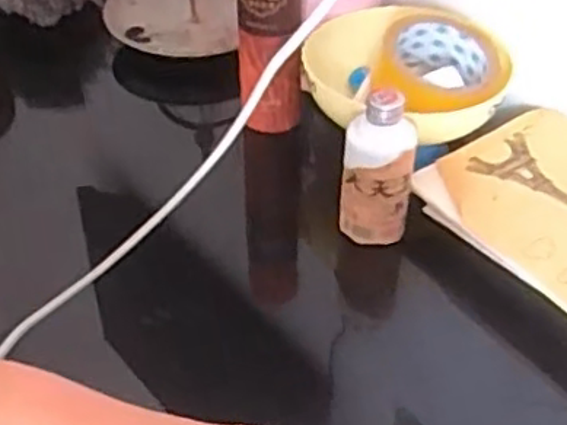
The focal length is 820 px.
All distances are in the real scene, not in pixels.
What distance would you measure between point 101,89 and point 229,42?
22.1 centimetres

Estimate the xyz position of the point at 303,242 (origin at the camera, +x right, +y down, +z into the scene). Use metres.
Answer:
(0.023, 0.033, 0.890)

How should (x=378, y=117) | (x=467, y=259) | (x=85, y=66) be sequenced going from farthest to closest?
(x=85, y=66) → (x=467, y=259) → (x=378, y=117)

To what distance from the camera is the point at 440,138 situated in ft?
2.20

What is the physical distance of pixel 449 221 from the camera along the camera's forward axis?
63.4 cm

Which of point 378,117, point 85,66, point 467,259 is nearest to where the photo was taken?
point 378,117

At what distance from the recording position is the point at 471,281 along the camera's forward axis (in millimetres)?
680

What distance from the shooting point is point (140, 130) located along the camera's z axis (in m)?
1.07

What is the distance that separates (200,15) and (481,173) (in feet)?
1.31

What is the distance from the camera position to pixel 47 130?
3.517 feet

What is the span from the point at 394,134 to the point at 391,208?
0.204 ft

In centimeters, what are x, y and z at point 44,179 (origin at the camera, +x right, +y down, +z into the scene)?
(-31.8, -4.2, 111.7)

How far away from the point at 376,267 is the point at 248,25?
0.24m

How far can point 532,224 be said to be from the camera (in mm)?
605

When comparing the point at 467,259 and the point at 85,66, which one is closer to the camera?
the point at 467,259

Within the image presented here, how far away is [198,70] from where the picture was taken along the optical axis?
846 millimetres

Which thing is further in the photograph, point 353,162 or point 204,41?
point 204,41

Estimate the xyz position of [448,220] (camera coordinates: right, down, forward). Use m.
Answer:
(0.127, 0.007, 0.633)

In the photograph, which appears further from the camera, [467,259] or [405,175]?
[467,259]

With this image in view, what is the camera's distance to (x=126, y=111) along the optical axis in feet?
3.45

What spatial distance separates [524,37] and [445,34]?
0.680 feet

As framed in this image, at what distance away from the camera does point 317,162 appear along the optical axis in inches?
33.84

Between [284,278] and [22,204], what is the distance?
0.43 meters
